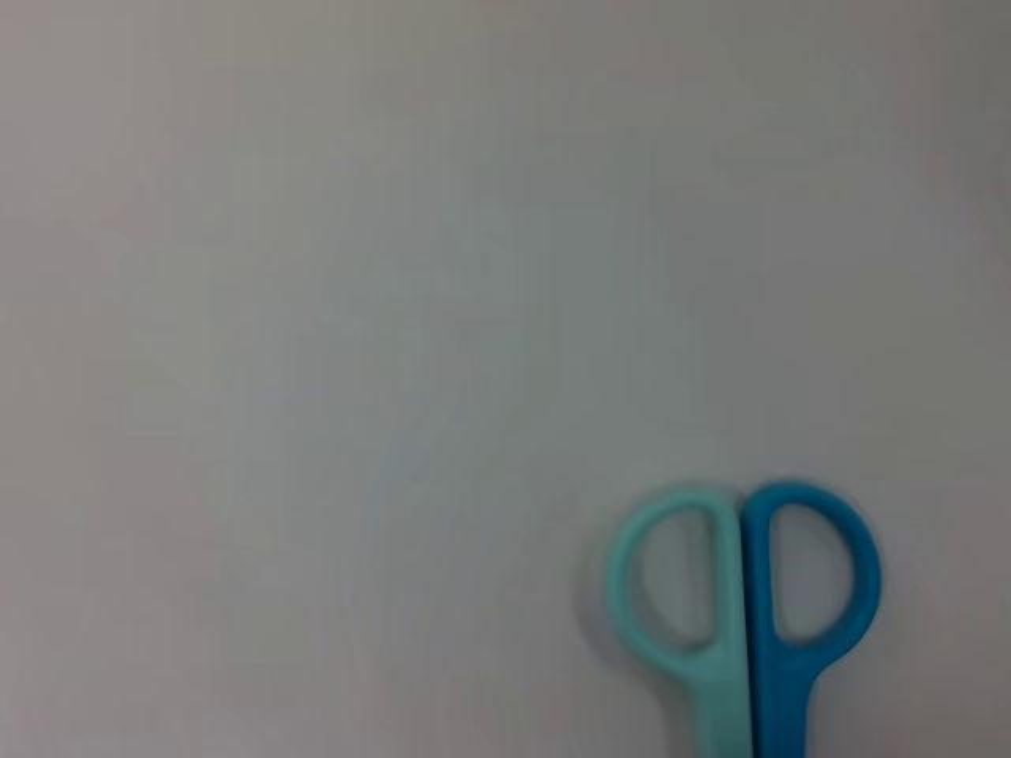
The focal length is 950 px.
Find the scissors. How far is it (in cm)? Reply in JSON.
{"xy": [746, 651], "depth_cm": 17.8}
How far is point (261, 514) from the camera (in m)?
0.173
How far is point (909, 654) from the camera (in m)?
0.184
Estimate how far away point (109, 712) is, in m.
0.169
